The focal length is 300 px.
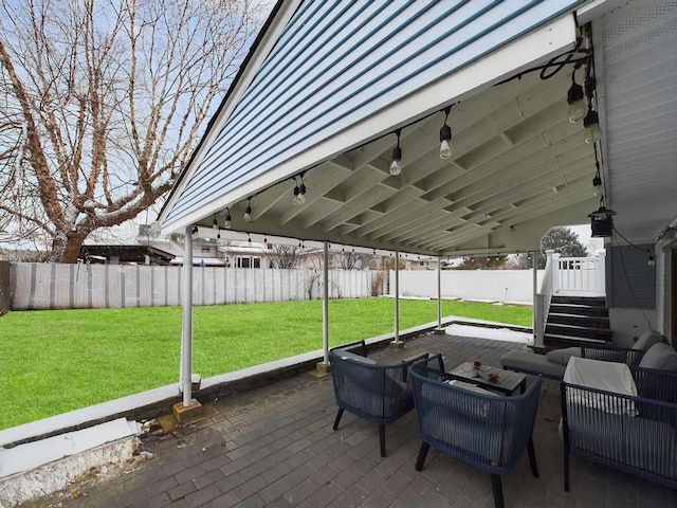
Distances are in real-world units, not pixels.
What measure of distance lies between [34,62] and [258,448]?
303 inches

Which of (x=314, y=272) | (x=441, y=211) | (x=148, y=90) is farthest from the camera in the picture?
(x=314, y=272)

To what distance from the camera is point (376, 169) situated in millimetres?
2959

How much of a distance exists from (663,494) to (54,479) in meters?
4.90

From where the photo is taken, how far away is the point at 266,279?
1386 cm

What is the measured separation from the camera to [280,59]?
2.45 meters

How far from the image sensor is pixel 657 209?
12.6ft

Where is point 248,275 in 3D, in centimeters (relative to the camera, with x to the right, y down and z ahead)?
(-401, 96, 1327)

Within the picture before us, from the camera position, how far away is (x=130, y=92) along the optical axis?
7.10 meters

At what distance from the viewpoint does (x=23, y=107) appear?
12.1 feet

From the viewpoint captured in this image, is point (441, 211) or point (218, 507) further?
point (441, 211)

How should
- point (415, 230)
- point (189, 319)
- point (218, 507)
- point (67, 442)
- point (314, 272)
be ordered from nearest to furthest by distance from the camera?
point (218, 507) < point (67, 442) < point (189, 319) < point (415, 230) < point (314, 272)

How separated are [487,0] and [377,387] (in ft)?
9.73

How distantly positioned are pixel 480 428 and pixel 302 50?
318 cm

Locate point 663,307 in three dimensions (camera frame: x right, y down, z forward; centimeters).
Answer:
(573, 94, 527)

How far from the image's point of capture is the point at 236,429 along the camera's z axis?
3.33 metres

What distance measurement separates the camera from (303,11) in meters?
2.33

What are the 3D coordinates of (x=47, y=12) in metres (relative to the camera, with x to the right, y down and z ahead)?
(-5.06, -4.20, 5.20)

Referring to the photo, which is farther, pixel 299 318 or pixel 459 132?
pixel 299 318

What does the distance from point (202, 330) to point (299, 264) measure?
1355 centimetres

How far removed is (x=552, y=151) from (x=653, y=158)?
799 millimetres

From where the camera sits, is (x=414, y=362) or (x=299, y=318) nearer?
(x=414, y=362)

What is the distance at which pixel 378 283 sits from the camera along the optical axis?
59.1ft
